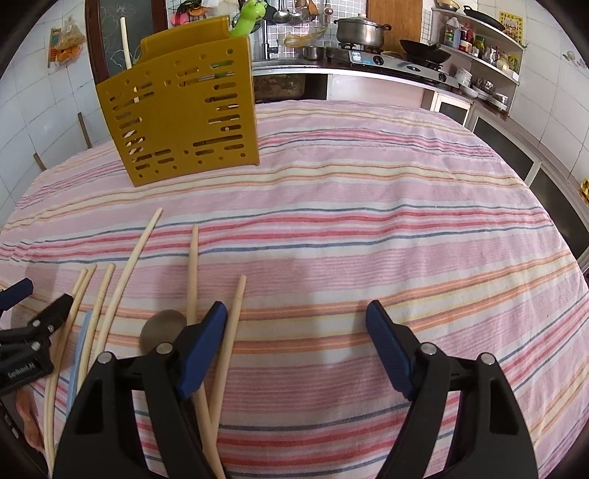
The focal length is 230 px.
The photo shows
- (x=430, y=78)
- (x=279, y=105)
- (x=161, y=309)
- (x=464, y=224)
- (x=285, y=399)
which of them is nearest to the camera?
(x=285, y=399)

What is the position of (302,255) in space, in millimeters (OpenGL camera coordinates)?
(4, -8, -145)

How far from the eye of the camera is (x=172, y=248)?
14.8 centimetres

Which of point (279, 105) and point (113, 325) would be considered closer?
point (113, 325)

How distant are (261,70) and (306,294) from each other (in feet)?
2.981

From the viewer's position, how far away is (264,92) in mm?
834

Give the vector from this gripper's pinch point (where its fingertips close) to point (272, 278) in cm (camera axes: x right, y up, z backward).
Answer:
(-1.5, 1.5, -0.5)

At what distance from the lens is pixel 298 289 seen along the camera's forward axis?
13.0 centimetres

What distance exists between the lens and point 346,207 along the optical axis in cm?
17.0

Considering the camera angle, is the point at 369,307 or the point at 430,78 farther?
the point at 430,78

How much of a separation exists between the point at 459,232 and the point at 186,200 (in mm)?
236

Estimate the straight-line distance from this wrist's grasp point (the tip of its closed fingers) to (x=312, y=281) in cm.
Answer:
1.6

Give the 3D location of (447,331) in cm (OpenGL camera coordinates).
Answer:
(9.2, -5.4, -10.7)

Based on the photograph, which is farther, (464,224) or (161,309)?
(464,224)

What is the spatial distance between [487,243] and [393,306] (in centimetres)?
11.7

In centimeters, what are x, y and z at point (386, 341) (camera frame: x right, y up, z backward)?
(3.9, -4.3, -8.6)

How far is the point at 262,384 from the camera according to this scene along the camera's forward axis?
0.096 m

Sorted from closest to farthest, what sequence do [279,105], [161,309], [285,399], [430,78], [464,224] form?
[285,399], [161,309], [464,224], [279,105], [430,78]

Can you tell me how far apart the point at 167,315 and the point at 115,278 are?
62mm

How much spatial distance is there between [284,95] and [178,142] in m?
0.887

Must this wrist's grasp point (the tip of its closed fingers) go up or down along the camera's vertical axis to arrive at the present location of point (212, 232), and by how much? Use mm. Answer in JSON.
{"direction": "up", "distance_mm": 43}

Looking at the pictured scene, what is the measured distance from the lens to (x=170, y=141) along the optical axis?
7.12 inches

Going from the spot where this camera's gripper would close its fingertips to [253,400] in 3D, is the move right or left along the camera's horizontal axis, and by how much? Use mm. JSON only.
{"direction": "left", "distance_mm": 22}

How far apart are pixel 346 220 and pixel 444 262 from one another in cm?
8.0

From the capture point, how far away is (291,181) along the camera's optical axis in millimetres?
192

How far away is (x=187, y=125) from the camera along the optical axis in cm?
17.4

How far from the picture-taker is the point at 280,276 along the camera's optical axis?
136mm
